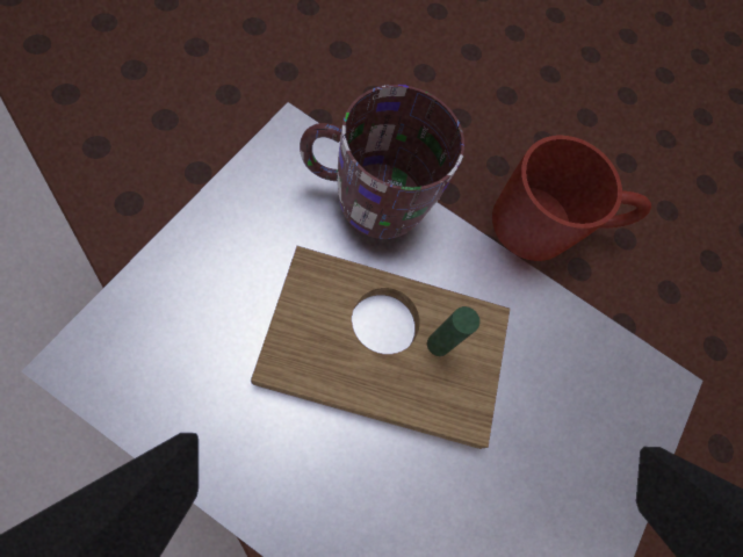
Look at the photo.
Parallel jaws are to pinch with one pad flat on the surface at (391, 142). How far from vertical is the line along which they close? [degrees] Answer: 84
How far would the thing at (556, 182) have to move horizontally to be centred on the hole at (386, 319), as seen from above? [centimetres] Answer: 16
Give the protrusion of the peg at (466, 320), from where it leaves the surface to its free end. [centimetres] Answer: 6
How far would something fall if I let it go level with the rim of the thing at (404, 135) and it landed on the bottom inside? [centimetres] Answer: 9
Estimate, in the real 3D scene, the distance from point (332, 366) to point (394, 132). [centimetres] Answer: 19
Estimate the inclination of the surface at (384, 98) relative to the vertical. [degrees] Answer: 0
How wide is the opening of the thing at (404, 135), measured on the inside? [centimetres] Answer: 8
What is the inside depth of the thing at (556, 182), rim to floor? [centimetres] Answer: 7
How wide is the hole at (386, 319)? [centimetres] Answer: 5
